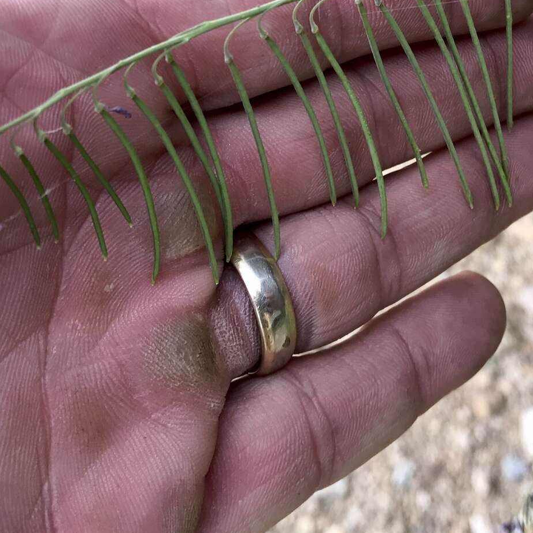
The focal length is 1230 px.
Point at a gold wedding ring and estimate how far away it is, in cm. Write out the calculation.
Pixel: (266, 303)
Edges: (250, 236), (283, 366)
Span in the image = √((283 - 250)² + (366 - 236)²) = 134 px
Physical span ≈ 2.5 cm
Depth = focal length · physical span / span in the image = 1230 · 2.5 / 134 = 22.9 cm
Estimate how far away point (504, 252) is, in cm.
32.2
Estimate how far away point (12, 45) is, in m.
0.219
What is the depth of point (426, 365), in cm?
24.0
